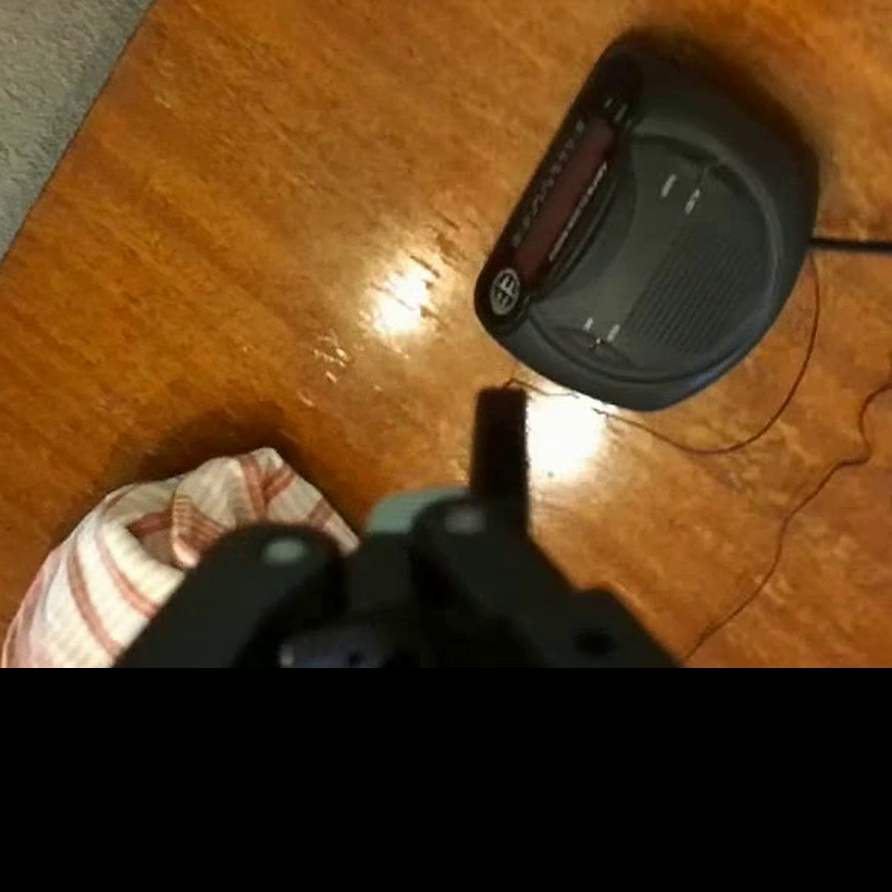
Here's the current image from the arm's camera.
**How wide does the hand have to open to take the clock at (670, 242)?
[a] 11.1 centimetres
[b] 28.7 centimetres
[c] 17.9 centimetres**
[a]

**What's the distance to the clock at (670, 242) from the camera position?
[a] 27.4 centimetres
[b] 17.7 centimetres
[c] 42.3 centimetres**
[c]

